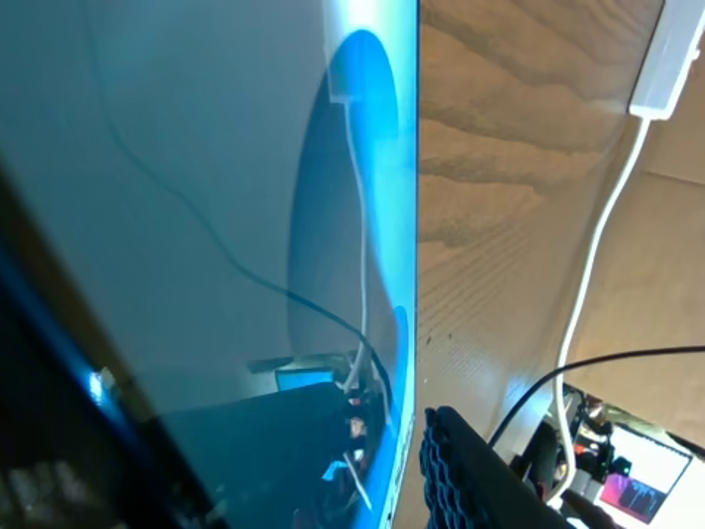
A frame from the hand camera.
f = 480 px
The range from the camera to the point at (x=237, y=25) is 6 centimeters.
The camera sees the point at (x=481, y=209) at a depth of 16 centimeters.
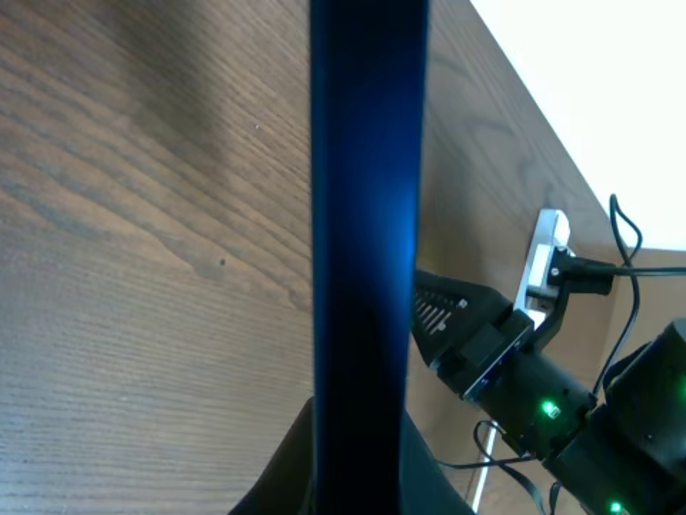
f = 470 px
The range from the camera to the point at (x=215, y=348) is 31 centimeters.
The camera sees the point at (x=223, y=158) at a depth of 30 centimeters.
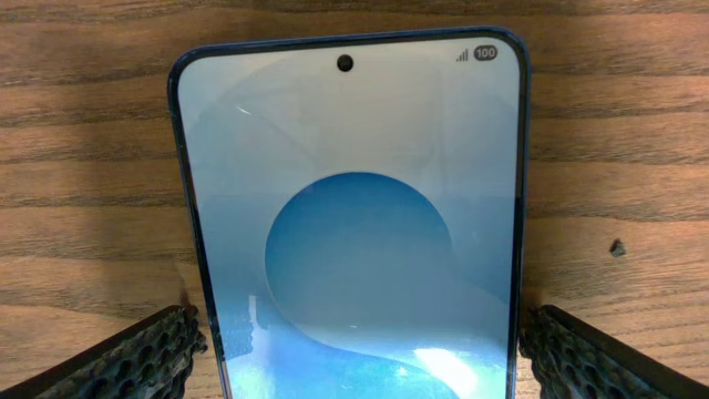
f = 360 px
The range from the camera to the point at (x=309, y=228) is 8 centimeters.
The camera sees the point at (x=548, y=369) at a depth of 9 centimeters.
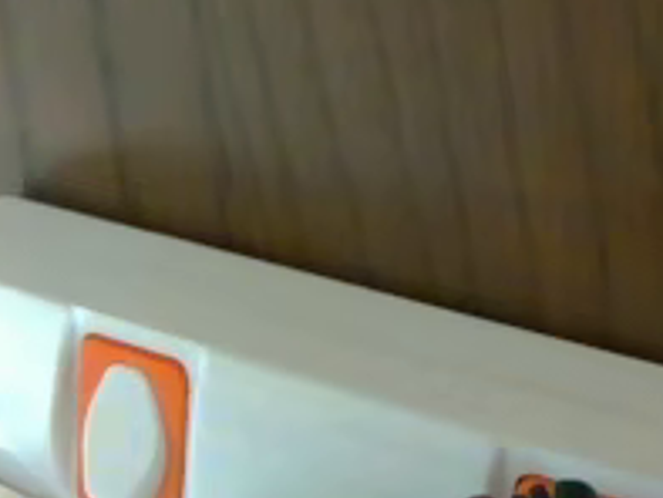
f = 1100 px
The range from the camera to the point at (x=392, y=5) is 11 centimeters.
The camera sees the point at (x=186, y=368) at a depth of 12 centimeters.
